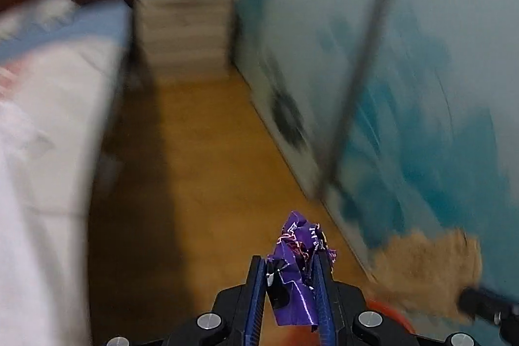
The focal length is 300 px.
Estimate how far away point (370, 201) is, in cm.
81.3
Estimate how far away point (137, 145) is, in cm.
111.7
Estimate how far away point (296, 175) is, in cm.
113.3
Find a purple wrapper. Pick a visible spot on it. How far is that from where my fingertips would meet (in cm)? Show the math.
Where the fingertips would meet: pixel (288, 273), depth ≈ 13.1 cm
Purple wrapper: pixel (288, 284), depth ≈ 11.1 cm
Ahead = object depth − fingertip depth = 11.1 − 13.1 = -2.0 cm
Right of the fingertips ≈ 0.0 cm
Down from the fingertips ≈ -0.1 cm
Total distance = √(ahead² + right² + down²) = √((-2.0)² + 0.0² + (-0.1)²) = 2.0 cm
